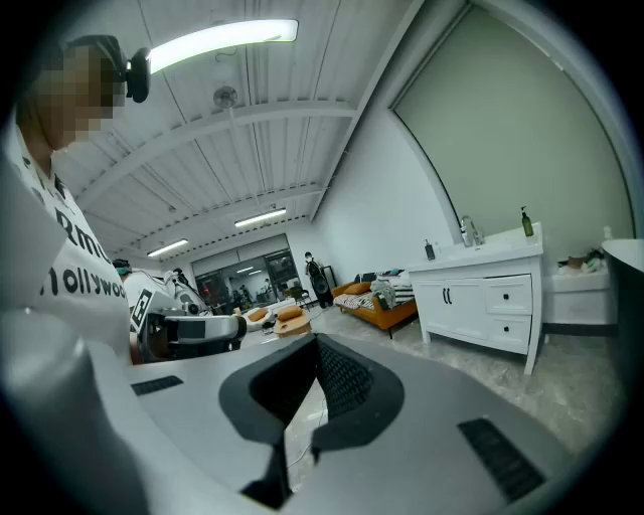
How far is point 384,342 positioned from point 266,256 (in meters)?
4.03

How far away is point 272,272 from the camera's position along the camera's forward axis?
15.060 feet

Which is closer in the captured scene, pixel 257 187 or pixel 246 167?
pixel 246 167

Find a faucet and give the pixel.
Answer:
(469, 230)

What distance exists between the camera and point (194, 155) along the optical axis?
1.40 metres

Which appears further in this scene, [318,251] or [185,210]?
[318,251]

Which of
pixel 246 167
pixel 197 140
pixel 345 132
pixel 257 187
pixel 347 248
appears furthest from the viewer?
pixel 347 248

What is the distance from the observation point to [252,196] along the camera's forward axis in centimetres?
290.3

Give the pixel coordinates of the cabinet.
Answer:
[484,301]

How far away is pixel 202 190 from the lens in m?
2.11

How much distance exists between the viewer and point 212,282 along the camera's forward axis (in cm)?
418.8

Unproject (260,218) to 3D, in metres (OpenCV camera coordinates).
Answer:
(-1.320, -0.958, 3.219)

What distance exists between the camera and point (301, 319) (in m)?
1.94

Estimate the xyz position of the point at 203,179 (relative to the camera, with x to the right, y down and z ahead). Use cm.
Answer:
(-181.8, -129.6, 188.7)

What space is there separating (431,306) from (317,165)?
2893mm

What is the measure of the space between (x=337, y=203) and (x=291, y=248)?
7.074 ft

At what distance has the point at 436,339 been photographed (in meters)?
1.16

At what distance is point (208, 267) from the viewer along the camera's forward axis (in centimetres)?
418.4

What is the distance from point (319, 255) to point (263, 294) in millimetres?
2144
